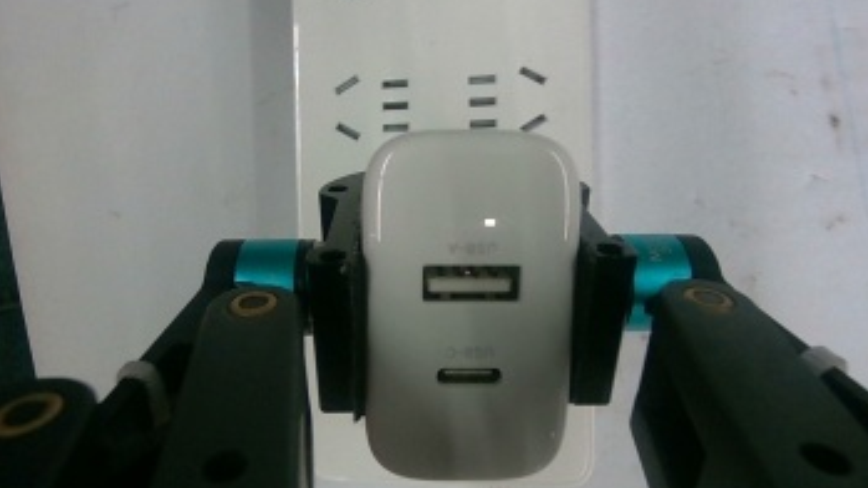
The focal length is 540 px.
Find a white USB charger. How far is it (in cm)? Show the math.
Pixel: (468, 309)
Opposite edges: (369, 305), (570, 305)
Span in the image = 570 − 369 = 201 px
True span ≈ 2.8 cm
Distance from the camera = focal length × true span / span in the image = 540 × 2.8 / 201 = 7.5 cm
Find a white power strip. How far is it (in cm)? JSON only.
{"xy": [436, 33], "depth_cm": 15.6}
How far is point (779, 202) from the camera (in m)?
0.17
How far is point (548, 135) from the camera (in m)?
0.15
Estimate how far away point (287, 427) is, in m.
0.05
